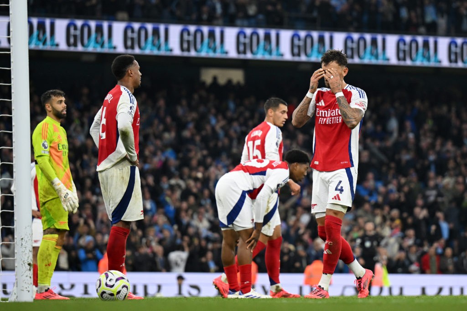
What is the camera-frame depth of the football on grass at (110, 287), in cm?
1242.2
